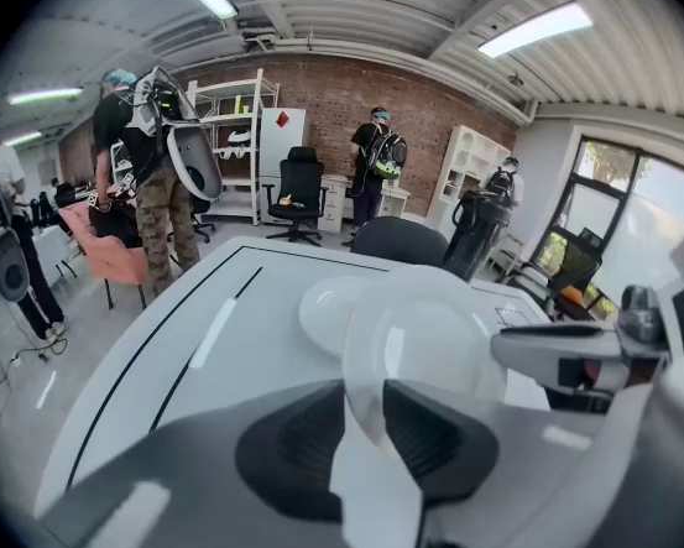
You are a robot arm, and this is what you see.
Between pixel column 526, row 246 and pixel column 479, row 317, the lens is nearest to pixel column 479, row 317.
In camera coordinates, pixel column 272, row 209 has a depth of 1.69 m.
Relative to the camera, pixel column 455, row 274 sits at a depth of 0.31 m.
From pixel column 526, row 246 to pixel column 313, row 187 it is 2.98 m.
The estimated depth of pixel column 379, row 157 from the camera is 1.61 m.
The depth at pixel column 275, row 260 is 0.35 m.
Pixel column 313, row 187 appears at a camera distance of 2.01 m.
In the real scene, pixel column 479, row 317 and pixel column 455, row 274 are separated by 0.22 m, point to point.
